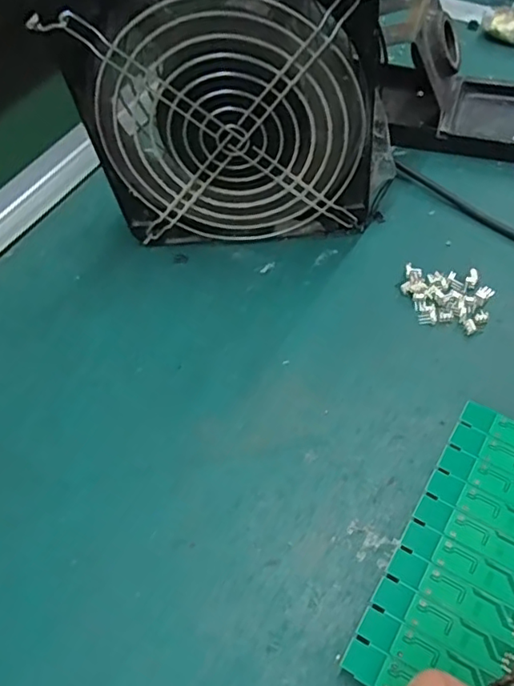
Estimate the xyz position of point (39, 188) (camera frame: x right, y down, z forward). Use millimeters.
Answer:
(-143, -101, 402)

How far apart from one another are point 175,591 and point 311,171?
0.765ft

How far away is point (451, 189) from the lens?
1.218 feet

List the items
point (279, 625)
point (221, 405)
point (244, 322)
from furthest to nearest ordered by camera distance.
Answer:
point (244, 322), point (221, 405), point (279, 625)

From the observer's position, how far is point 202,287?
1.152ft

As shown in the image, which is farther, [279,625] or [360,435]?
[360,435]

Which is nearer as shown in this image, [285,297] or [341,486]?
[341,486]

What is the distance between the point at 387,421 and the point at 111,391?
0.15 meters

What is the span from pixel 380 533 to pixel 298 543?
39 millimetres

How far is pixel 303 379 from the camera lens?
0.30 m

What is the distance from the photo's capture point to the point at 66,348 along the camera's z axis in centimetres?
33.3

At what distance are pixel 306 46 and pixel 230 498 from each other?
215 mm

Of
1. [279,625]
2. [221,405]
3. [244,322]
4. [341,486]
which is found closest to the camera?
[279,625]

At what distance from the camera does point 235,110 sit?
29.8 cm

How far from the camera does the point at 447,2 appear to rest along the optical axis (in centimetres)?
51.7

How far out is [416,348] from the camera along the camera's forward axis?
30.6 centimetres

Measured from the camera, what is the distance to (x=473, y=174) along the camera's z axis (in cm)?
38.1

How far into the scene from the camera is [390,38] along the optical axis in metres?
0.36

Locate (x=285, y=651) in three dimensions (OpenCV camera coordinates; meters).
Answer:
(0.012, 0.131, 0.222)

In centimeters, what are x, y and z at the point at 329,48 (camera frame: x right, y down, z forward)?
(3.5, -13.6, 27.1)

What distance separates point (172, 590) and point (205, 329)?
0.483 feet

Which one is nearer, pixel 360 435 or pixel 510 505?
pixel 510 505

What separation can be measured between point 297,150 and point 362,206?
0.06 metres
